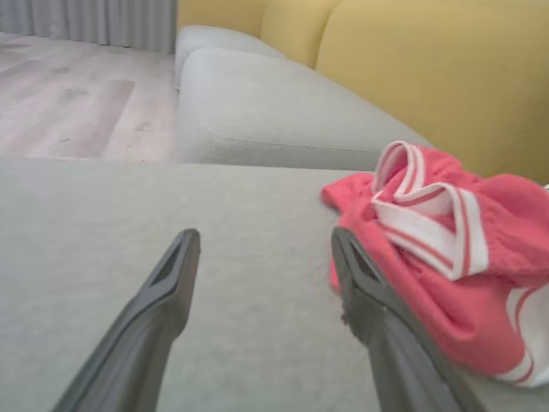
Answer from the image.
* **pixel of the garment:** x=461, y=252
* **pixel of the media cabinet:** Not in the image
